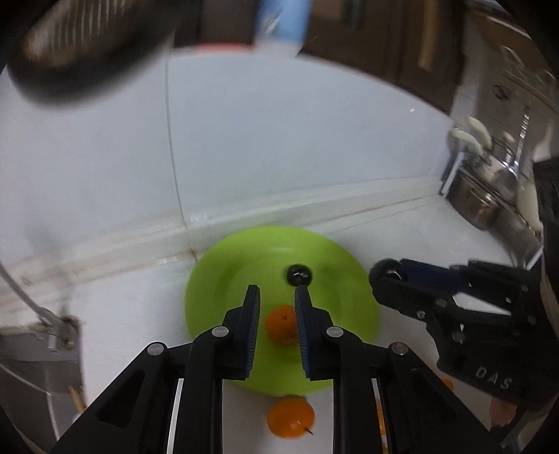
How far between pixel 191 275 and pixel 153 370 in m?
0.178

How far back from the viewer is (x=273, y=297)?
23.7 centimetres

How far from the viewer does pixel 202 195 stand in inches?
9.63

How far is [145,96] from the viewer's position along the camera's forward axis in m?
0.139

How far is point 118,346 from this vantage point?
16.6 cm

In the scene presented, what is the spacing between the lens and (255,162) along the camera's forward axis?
0.248 metres

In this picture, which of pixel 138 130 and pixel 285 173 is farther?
pixel 285 173

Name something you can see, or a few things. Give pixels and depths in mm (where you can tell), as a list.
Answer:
- green plate (245, 265): 264 mm
- small dark fruit (299, 274): 237 mm
- stem (309, 431)

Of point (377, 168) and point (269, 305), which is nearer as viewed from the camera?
point (269, 305)

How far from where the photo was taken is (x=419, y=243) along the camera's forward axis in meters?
0.347

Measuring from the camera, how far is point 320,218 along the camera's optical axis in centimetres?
35.0

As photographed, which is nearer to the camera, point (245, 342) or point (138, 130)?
point (245, 342)

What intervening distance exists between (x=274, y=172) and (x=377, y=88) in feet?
0.674

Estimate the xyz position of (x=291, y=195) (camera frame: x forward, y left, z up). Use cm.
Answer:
(30.7, -2.2, 6.1)

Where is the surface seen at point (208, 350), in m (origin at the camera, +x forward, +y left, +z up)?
(0.070, 0.026, -0.043)

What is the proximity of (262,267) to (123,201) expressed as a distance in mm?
189

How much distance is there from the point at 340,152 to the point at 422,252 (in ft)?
0.773

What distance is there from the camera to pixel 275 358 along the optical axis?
18.3 cm
